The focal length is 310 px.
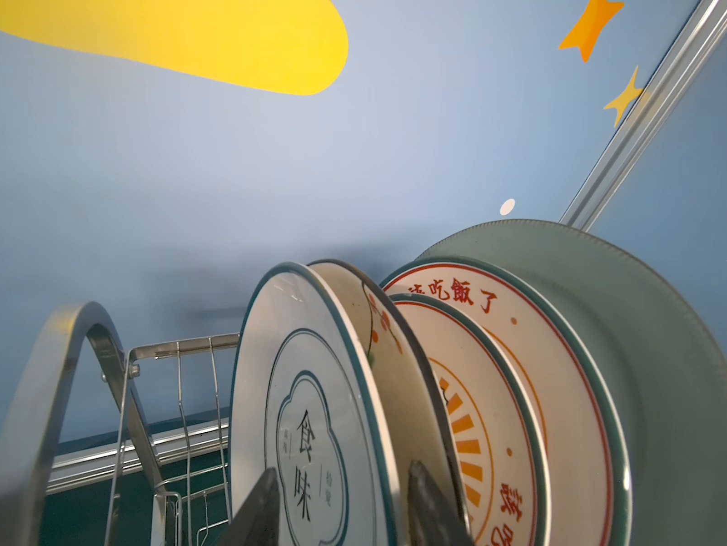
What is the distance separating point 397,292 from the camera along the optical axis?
0.225m

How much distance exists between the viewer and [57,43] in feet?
0.619

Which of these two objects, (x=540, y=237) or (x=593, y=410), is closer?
(x=593, y=410)

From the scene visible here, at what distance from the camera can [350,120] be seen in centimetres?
29.8

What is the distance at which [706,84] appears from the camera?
0.450m

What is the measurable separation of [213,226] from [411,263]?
19.5 cm

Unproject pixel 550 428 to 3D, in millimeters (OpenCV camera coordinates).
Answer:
(84, 66, 141)

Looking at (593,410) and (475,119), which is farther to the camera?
(475,119)

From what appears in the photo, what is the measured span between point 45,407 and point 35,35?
0.212 m

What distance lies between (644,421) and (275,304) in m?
0.172

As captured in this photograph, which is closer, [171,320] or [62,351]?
[62,351]

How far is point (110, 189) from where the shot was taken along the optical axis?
0.777 feet

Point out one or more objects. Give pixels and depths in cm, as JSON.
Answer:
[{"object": "large grey-green plate", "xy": [667, 354], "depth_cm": 13.1}, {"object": "cream plate", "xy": [383, 321], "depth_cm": 10.8}, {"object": "red-lettered plate", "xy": [549, 354], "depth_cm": 15.0}, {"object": "sunburst plate", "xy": [468, 426], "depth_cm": 16.9}]

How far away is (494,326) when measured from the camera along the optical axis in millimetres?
173

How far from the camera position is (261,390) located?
18.8 cm

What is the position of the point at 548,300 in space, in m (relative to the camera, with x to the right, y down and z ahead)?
(0.093, 0.014, 0.162)

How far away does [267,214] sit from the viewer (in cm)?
30.8

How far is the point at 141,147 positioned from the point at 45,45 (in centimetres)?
6.5
